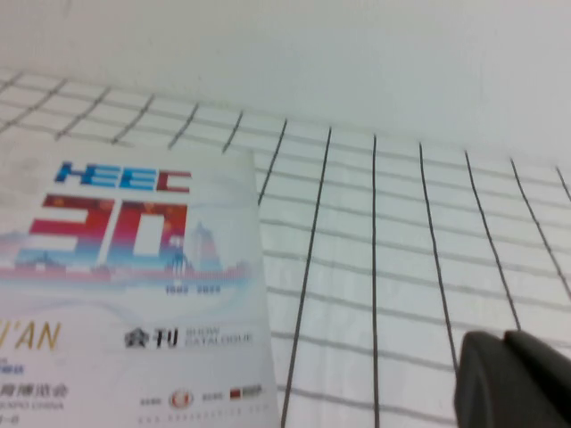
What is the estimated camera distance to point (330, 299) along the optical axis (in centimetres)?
36.7

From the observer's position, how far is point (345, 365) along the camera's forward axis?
1.055ft

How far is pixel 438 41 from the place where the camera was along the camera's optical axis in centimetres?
52.7

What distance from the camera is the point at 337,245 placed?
419mm

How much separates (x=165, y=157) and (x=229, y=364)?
0.235 meters

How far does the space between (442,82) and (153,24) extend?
0.298 m

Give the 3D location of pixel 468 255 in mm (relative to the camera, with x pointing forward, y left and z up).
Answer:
(434, -148, -24)

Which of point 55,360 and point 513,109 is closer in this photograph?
point 55,360

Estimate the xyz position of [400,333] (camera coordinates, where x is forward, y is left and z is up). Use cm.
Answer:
(35.0, -7.5, -7.0)

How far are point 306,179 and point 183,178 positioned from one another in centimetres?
11.4

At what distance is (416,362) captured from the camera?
332 millimetres

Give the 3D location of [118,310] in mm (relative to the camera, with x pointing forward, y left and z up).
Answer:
(320, 97, -50)

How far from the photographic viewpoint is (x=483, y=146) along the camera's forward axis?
0.589 meters

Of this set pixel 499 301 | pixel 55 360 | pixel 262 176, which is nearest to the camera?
pixel 55 360

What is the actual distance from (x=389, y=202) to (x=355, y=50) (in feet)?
0.546

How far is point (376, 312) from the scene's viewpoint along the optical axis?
1.192ft

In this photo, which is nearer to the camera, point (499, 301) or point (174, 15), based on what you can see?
point (499, 301)

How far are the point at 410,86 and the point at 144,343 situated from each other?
0.389m

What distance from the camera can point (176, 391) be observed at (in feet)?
0.924

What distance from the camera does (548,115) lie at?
1.838 feet

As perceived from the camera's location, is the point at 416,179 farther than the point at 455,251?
Yes

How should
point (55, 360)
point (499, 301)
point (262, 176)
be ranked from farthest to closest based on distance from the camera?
point (262, 176), point (499, 301), point (55, 360)

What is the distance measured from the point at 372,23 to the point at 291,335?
0.334m
